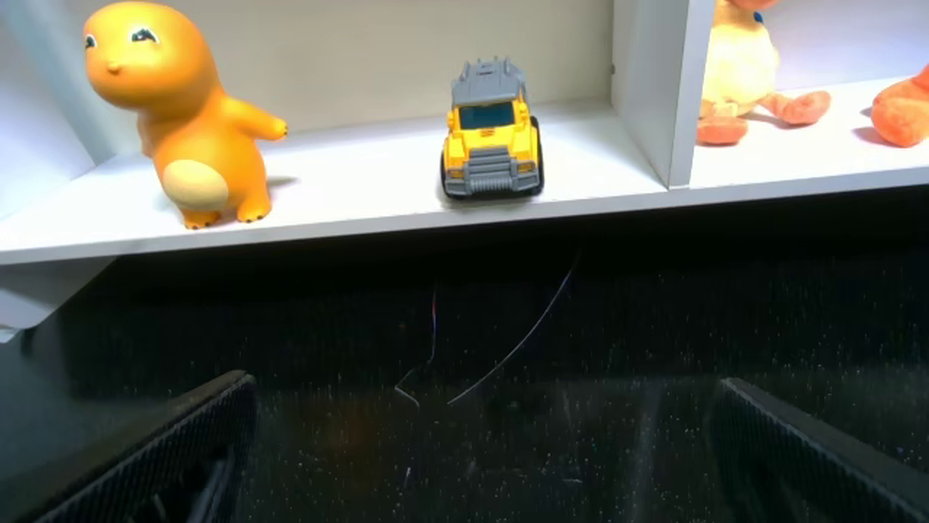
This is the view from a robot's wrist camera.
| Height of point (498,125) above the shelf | 1.8 in |
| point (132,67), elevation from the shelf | 4.3 in |
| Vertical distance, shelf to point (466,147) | 1.6 in |
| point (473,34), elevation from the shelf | 2.6 in |
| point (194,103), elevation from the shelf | 3.2 in |
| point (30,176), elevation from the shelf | 0.8 in |
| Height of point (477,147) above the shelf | 1.6 in |
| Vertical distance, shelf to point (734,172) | 0.0 in |
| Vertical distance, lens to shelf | 5.4 in |
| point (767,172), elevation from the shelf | 0.0 in |
